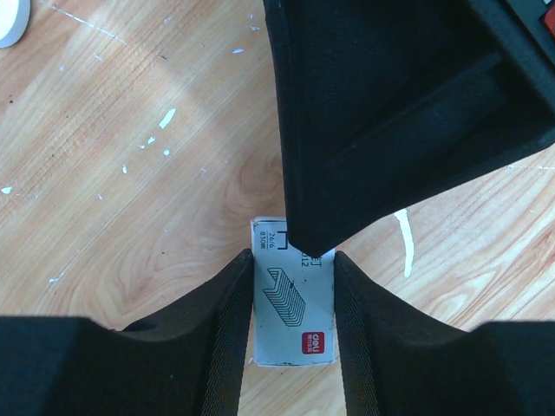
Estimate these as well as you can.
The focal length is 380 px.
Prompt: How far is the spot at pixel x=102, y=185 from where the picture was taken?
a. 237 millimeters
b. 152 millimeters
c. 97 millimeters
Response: b

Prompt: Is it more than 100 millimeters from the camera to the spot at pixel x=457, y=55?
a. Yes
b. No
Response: b

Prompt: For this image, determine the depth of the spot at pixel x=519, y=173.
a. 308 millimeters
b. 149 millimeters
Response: b

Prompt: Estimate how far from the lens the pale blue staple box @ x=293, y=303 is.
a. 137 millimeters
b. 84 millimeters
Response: a

